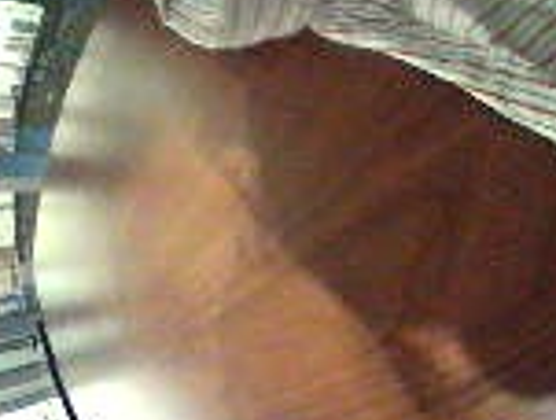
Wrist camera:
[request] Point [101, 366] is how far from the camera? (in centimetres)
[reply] 22.9 centimetres or so.
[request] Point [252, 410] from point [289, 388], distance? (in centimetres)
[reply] Somewhere around 2.9 centimetres.
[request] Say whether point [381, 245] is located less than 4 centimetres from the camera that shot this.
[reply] Nope.
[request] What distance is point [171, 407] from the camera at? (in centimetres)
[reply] Close to 15.0 centimetres.
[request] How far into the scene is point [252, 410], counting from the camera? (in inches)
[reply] Roughly 4.3 inches from the viewpoint.
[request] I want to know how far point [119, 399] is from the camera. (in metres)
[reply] Roughly 0.207 metres from the viewpoint.
